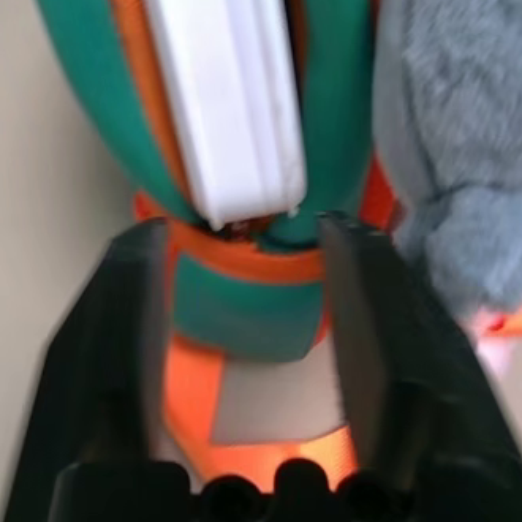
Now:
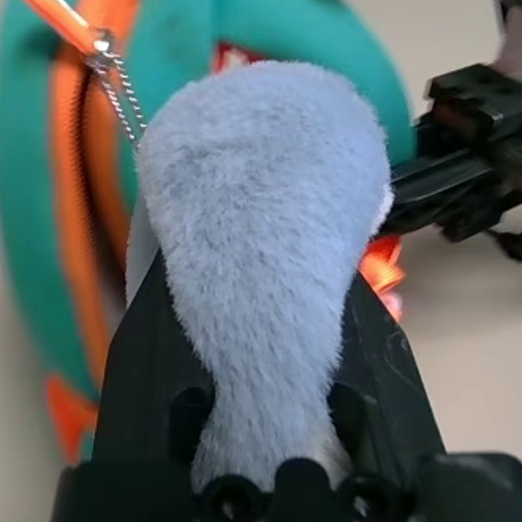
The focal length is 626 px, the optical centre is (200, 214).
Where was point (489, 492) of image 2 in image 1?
on the gripper
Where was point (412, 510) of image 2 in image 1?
on the gripper
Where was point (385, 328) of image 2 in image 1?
on the gripper
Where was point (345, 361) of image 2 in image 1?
on the gripper
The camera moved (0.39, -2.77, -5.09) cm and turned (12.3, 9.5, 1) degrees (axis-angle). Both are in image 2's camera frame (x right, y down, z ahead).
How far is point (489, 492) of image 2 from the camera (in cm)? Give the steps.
Same point in image 1: it moves with the camera, so can't triangulate
Estimated depth ≈ 6.2 cm
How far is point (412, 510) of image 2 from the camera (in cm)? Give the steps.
Same point in image 1: it moves with the camera, so can't triangulate
Estimated depth ≈ 6.4 cm
